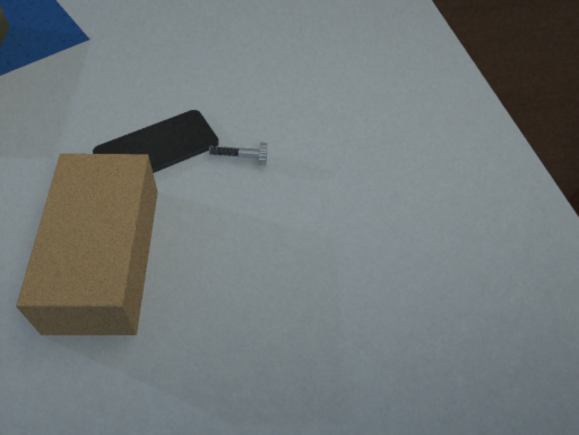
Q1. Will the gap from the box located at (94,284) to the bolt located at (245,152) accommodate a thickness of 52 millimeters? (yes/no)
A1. Yes

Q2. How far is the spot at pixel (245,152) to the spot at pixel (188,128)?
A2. Roughly 91 millimeters

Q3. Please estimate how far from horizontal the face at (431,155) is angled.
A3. Roughly 0 deg

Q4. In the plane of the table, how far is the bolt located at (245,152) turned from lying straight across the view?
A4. Roughly 3 deg

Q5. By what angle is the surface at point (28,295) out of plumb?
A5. Roughly 90 deg

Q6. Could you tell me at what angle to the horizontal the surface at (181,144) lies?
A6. Roughly 0 deg

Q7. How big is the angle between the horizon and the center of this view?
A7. Roughly 56 deg

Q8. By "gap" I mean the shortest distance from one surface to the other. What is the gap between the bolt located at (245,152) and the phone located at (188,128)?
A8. Roughly 8 millimeters

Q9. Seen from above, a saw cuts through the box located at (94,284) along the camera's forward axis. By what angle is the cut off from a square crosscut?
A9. Roughly 89 deg

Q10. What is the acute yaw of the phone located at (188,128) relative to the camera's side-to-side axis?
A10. Roughly 31 deg

